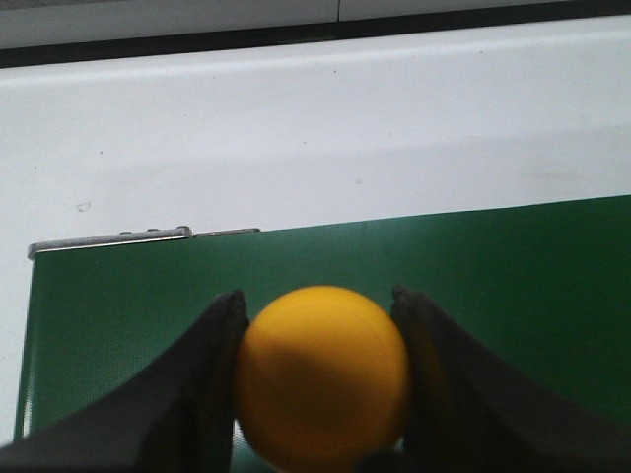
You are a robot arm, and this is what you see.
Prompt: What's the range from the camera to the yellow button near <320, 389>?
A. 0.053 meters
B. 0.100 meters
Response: B

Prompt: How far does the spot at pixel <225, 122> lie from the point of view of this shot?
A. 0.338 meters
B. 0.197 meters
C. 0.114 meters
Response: A

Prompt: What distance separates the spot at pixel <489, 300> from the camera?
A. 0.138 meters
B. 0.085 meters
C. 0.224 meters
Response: C

